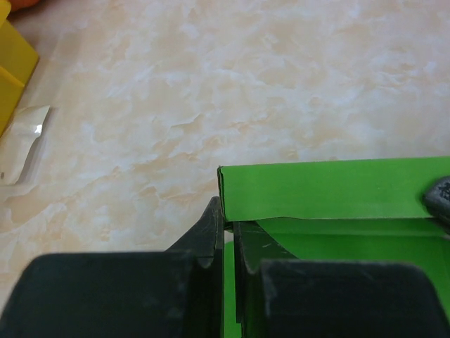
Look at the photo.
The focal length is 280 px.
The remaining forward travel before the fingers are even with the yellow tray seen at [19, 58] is 164 mm.
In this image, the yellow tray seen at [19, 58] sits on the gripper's left.
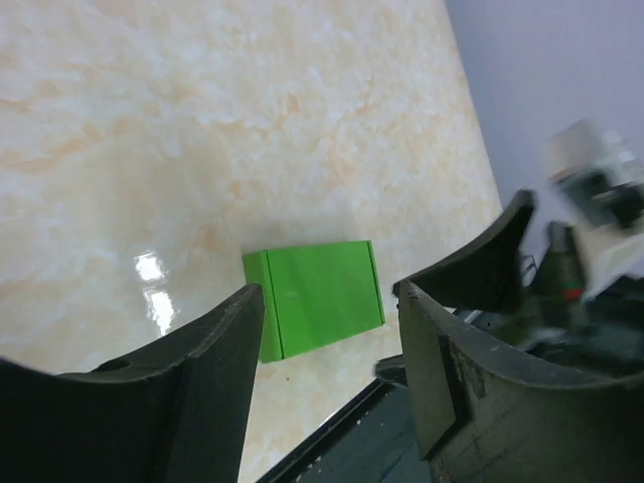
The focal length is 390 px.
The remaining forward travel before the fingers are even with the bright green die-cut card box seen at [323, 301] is 87 mm.
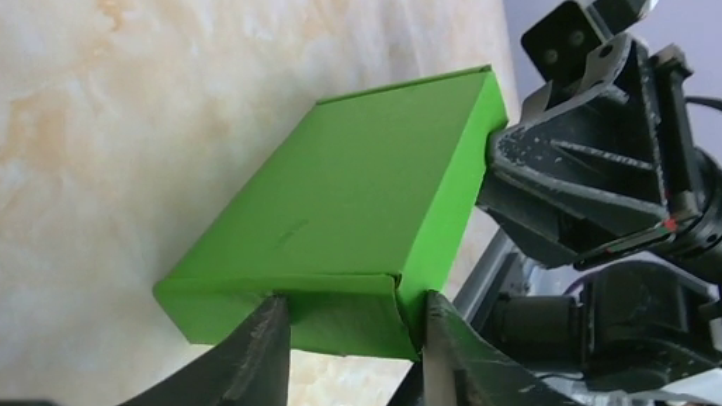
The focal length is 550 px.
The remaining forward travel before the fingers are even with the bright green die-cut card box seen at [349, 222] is 24 mm.
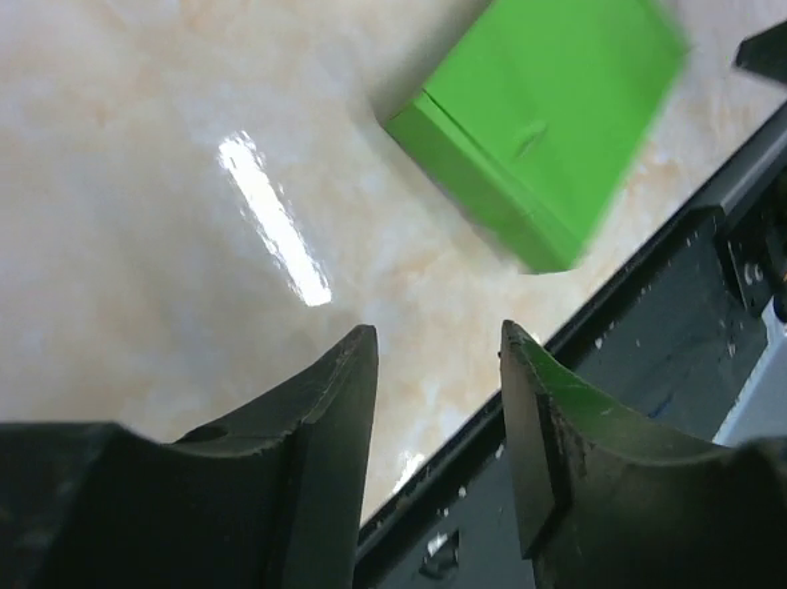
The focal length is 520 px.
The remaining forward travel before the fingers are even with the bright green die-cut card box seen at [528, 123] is 73 mm.
